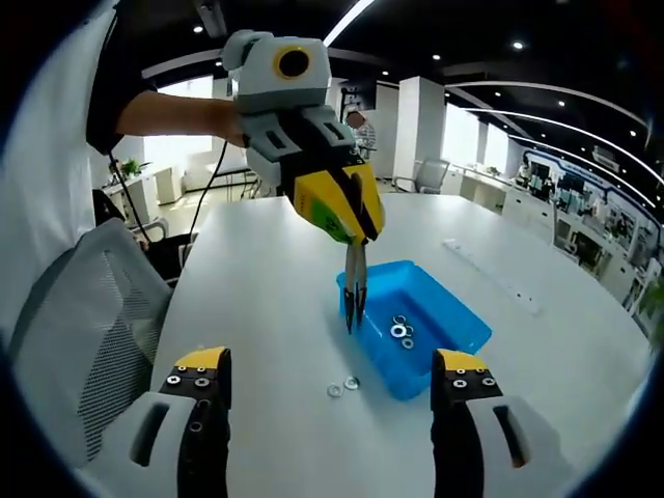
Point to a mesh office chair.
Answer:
(93, 312)

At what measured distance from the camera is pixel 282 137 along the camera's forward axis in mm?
131

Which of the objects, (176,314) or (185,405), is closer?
(185,405)

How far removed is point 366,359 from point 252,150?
0.736 ft

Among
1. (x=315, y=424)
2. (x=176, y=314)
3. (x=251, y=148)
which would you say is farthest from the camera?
(x=176, y=314)

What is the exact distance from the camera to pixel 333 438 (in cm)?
13.9

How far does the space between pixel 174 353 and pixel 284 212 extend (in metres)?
0.489

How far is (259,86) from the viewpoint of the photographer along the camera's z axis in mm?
117

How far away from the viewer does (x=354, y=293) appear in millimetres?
143

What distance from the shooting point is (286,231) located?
495mm

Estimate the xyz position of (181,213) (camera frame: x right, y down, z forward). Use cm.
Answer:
(-234.3, -62.4, 275.8)

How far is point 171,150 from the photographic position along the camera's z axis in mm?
3174

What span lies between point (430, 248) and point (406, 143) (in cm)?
421.7

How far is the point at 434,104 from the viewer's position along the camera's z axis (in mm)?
3294

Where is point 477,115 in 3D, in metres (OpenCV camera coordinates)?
(3.784, -3.611, 3.948)

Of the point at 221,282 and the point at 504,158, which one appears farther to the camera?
the point at 504,158

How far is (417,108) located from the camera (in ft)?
10.806

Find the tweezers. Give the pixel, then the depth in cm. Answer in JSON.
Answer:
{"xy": [355, 284], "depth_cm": 13.8}

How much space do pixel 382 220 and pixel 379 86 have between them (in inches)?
199.98

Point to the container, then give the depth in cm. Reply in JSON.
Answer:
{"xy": [450, 316], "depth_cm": 23.7}
